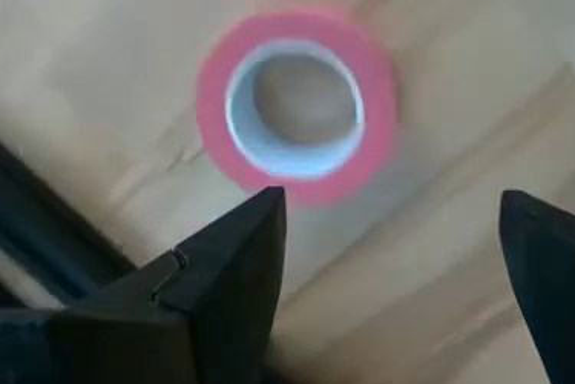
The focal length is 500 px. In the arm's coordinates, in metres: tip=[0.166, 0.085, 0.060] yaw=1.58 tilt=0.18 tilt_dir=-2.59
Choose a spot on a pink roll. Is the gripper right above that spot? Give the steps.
Pink roll: pixel (298, 103)
Where the gripper would land: (394, 149)
Gap right in the picture ≈ -0.034 m
Gap up in the picture ≈ 0.016 m
Picture right, in the arm's axes = (cos(yaw), sin(yaw)) = (cos(1.58), sin(1.58)) = (-0.009, 1.000)
Picture up, in the arm's axes = (-sin(yaw), cos(yaw)) = (-1.000, -0.009)
Move = gap right × picture right + gap up × picture up = -0.034 × (-0.009, 1.000) + 0.016 × (-1.000, -0.009) = (-0.016, -0.034) m
New position = tip + move = (0.166, 0.085) + (-0.016, -0.034) = (0.150, 0.051) m
Length of the move = √((-0.016)² + (-0.034)²) = 0.038 m
Lined up (within 0.02 m)? 0.038 ≥ 0.02, so no
